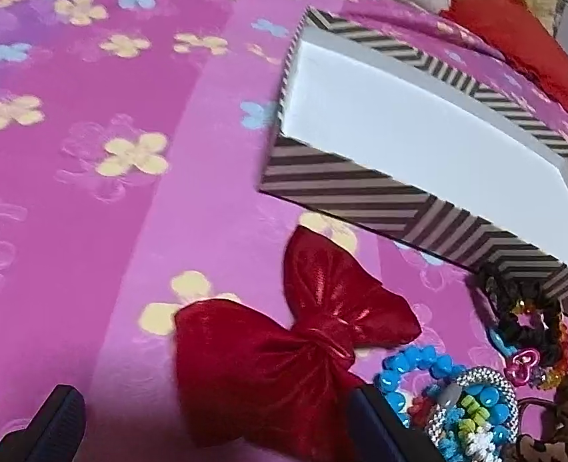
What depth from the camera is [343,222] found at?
0.211m

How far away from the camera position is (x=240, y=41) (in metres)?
0.321

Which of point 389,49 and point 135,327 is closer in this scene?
point 135,327

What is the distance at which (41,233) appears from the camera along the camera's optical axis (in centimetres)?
15.3

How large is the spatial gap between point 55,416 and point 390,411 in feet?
0.271

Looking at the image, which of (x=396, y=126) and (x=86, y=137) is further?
(x=396, y=126)

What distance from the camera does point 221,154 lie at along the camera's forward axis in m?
0.217

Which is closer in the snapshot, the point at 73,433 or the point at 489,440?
the point at 73,433

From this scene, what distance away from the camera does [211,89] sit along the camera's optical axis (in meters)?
0.258

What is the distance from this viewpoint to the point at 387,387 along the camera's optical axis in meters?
0.151

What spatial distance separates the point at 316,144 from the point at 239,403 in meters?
0.168

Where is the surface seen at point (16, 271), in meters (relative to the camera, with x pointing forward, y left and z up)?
(0.138, 0.106, -0.014)

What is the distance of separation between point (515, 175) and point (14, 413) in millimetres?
389

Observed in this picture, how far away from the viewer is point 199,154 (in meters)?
0.212

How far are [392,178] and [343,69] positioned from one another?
190 mm

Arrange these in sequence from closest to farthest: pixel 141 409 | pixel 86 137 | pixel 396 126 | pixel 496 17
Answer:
pixel 141 409 < pixel 86 137 < pixel 396 126 < pixel 496 17

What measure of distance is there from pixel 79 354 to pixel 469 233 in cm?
18.8

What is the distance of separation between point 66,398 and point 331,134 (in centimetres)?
21.8

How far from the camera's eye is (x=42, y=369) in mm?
118

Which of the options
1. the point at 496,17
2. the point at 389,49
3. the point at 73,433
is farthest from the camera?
the point at 496,17

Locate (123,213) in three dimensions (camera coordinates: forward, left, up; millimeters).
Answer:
(172, 71, 9)

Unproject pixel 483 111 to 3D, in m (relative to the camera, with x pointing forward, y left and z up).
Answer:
(0.368, -0.204, 0.124)

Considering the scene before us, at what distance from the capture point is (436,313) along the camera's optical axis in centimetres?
19.2
